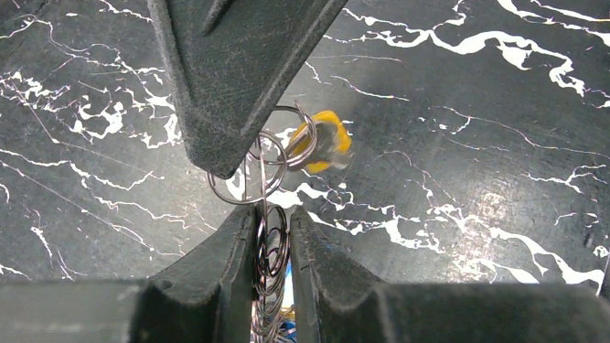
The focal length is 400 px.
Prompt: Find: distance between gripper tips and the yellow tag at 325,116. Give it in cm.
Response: 12.6

